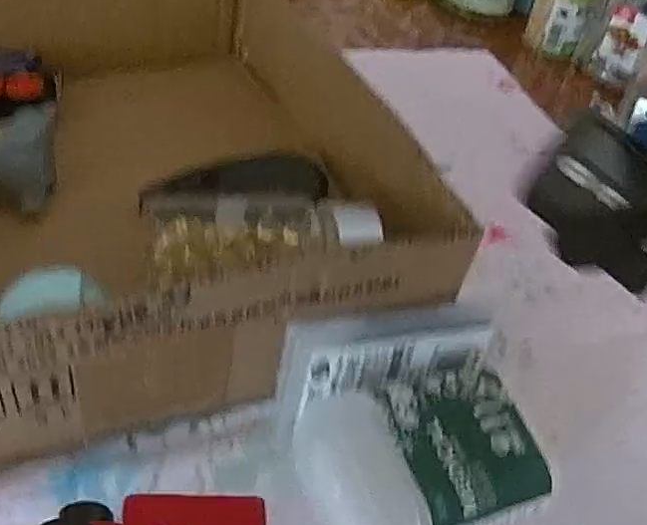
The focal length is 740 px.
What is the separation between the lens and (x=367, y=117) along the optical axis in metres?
0.331

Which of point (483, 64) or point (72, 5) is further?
point (483, 64)

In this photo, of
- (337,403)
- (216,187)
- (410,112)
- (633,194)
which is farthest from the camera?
(410,112)

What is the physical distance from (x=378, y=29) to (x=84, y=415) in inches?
15.96

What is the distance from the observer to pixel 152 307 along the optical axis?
0.719 ft

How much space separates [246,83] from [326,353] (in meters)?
0.232

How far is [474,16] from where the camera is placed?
595 millimetres

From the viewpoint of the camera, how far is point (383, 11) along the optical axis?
57.7 cm

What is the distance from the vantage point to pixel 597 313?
370 mm

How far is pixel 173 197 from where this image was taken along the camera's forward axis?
1.019 feet

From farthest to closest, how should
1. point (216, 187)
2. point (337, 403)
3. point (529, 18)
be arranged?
point (529, 18) > point (216, 187) > point (337, 403)

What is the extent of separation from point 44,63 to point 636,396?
0.347 m

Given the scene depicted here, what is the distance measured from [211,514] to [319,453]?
121mm

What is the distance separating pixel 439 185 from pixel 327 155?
0.102 meters

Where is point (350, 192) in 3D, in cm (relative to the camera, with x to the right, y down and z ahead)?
(1.4, -3.4, 35.7)

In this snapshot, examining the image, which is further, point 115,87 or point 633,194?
point 115,87

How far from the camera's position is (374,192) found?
1.106 ft

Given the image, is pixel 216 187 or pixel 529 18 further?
pixel 529 18

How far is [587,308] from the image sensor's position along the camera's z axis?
0.371m

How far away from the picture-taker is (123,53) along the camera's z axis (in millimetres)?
416

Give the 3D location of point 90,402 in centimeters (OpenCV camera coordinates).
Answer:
(-7.8, 4.7, 23.7)

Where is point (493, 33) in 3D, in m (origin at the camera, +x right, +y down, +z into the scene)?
(0.147, -0.192, 0.590)
